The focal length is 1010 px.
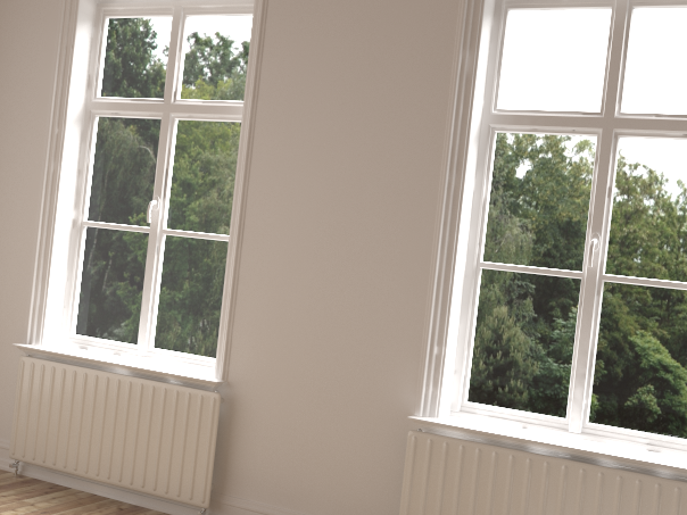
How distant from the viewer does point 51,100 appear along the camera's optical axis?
5139 mm

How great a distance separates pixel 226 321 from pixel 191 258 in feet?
1.62

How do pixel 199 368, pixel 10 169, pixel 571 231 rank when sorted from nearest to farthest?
pixel 571 231 → pixel 199 368 → pixel 10 169

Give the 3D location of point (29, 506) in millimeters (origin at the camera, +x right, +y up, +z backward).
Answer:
(-1443, -1144, -4547)

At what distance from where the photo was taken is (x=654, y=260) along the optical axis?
4.10 metres

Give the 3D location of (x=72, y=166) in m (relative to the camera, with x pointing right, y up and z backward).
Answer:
(-1.43, 0.48, -5.23)

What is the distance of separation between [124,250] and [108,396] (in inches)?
31.1

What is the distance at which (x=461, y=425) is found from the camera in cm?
412

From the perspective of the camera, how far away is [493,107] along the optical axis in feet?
14.3

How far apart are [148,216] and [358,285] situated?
49.2 inches

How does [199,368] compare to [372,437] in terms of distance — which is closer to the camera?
[372,437]

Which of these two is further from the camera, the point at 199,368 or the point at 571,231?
the point at 199,368

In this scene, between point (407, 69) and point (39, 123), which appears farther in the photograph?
point (39, 123)

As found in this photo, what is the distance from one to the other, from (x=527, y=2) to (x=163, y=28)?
1.88 metres

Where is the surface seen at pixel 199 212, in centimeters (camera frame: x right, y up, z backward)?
(-72, 23, -499)

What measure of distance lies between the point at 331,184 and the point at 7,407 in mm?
2162

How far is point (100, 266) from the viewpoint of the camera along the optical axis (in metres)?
5.23

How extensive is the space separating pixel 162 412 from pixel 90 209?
1245 mm

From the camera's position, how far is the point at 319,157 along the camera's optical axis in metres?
4.50

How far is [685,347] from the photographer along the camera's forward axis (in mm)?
4034

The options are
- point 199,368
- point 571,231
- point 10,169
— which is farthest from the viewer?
point 10,169

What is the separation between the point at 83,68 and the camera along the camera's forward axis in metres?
5.24

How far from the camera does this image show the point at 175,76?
5.06m
